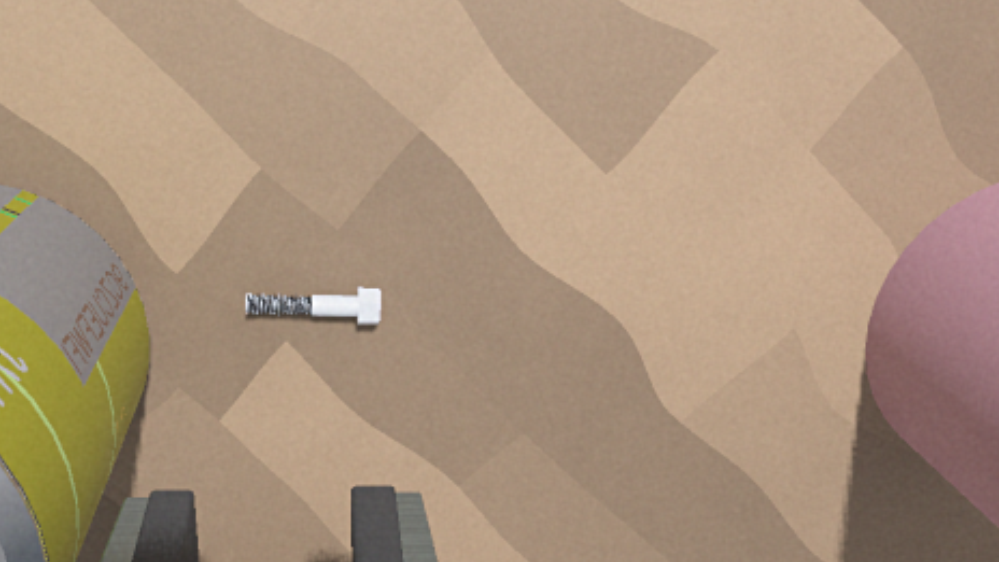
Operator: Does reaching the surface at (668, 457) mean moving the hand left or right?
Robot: Right, that's it.
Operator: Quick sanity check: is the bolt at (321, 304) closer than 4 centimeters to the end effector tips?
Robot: no
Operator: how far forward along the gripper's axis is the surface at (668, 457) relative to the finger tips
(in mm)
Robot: 93 millimeters from the fingertips.
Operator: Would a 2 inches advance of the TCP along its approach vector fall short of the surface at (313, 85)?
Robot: yes
